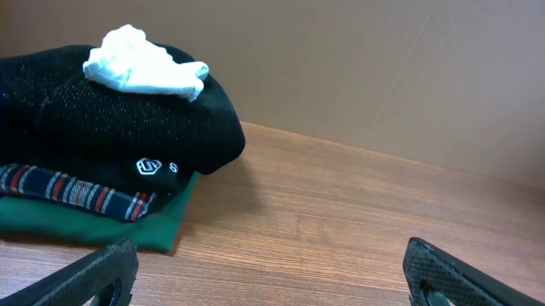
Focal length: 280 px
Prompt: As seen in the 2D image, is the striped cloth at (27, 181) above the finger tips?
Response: Yes.

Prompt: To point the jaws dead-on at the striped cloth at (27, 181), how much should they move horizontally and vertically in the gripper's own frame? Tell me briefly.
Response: Go 22.8 cm left and 6.3 cm down.

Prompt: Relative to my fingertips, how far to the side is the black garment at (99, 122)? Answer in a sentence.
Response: In the left-right direction, the black garment at (99, 122) is displaced from the claw by 15.3 cm left.

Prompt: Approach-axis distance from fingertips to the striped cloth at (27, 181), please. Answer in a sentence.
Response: In the gripper's forward direction, the gap from the tips to the striped cloth measures 14.6 cm.

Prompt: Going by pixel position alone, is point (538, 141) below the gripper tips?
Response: No.

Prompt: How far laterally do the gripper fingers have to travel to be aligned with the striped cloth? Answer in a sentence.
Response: Compared with the fingertips, the striped cloth sits off to the side by 22.8 cm left.

